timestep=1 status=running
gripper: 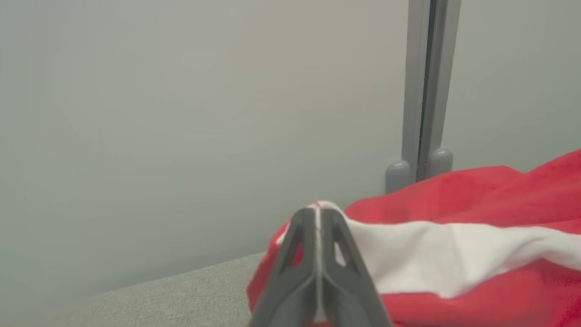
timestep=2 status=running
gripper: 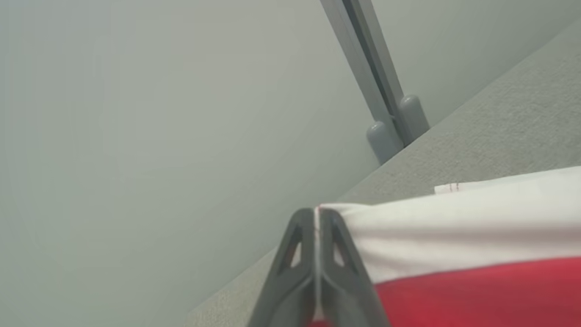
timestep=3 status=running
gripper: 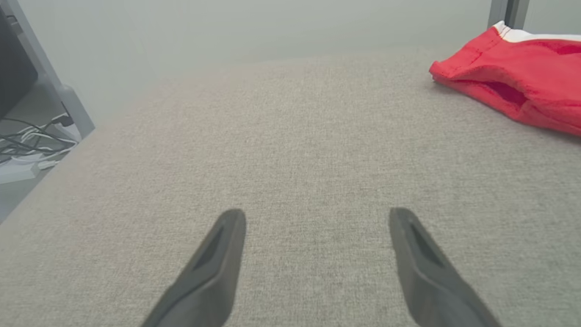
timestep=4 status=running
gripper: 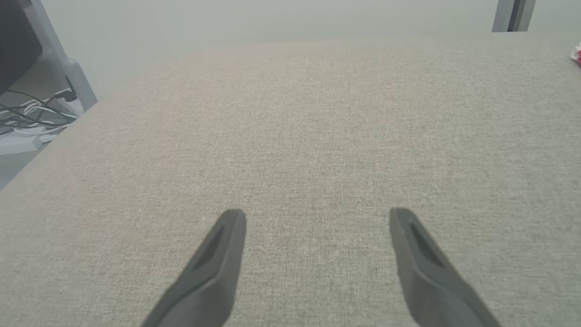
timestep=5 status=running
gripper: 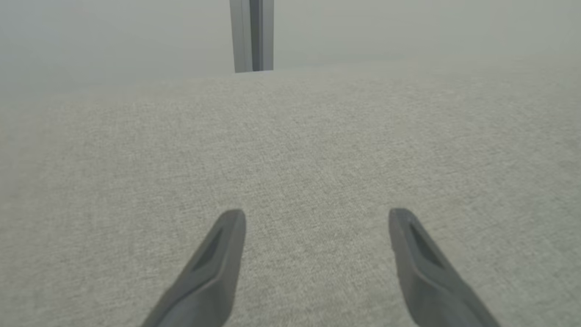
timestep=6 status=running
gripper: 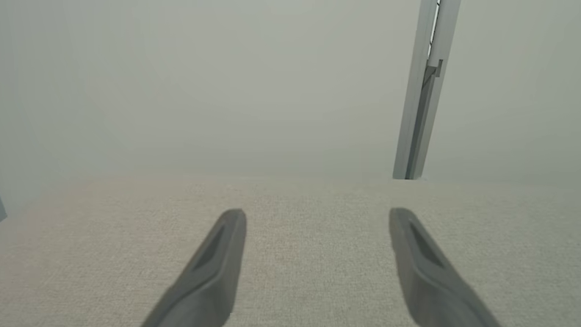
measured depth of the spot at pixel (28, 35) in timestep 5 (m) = 0.508
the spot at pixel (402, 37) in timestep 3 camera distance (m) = 0.707
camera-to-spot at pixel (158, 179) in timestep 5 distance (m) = 0.186
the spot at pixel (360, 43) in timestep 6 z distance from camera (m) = 0.694
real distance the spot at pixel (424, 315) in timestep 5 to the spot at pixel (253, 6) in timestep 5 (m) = 0.592
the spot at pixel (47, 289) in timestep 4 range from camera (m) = 0.204
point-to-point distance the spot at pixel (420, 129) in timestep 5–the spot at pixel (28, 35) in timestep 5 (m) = 0.539
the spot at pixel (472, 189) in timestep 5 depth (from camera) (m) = 0.182
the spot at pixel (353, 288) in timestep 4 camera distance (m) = 0.171
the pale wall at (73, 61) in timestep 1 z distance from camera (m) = 0.398
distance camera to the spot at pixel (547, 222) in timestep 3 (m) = 0.180
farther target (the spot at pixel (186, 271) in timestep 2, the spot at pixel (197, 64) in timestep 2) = spot at pixel (186, 271) in timestep 2
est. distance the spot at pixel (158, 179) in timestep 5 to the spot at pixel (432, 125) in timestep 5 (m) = 0.174
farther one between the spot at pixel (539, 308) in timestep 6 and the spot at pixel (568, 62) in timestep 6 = spot at pixel (568, 62) in timestep 6
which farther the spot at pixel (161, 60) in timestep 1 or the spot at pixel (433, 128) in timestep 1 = spot at pixel (433, 128) in timestep 1
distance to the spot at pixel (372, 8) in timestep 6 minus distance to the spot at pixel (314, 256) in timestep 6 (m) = 0.341
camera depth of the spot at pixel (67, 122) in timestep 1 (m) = 0.433
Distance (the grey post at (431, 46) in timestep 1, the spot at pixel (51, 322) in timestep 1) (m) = 0.482
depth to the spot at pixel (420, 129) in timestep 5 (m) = 0.233
